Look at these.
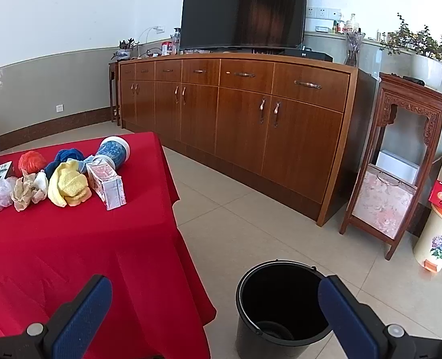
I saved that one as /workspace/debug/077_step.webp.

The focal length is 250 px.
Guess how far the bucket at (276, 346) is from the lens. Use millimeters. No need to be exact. Around 401 mm
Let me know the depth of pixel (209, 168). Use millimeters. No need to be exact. Around 1685 mm
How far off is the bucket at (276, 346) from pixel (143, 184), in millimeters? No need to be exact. Around 418 mm
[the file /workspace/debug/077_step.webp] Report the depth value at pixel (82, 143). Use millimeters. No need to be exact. Around 699 mm
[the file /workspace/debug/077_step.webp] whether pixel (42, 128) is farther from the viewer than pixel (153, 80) Yes
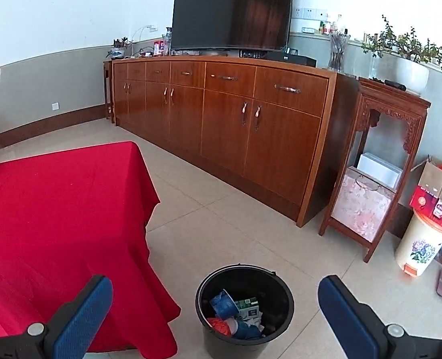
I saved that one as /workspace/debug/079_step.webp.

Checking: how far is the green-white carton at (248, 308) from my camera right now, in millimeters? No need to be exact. Around 633 mm
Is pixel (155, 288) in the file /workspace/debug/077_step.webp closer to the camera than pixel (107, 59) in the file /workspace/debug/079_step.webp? Yes
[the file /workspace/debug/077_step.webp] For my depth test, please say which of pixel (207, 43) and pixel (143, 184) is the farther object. Pixel (207, 43)
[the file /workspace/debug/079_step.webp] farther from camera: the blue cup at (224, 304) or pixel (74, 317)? The blue cup at (224, 304)
